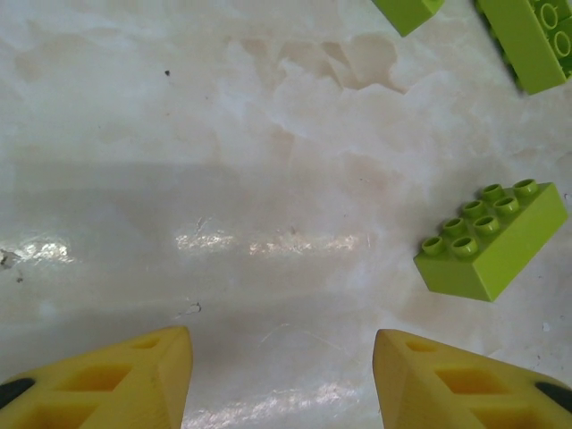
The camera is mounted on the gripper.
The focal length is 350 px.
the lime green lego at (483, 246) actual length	2.7 inches.
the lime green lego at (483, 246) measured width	1.5 inches.
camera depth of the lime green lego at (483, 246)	5.5 inches.
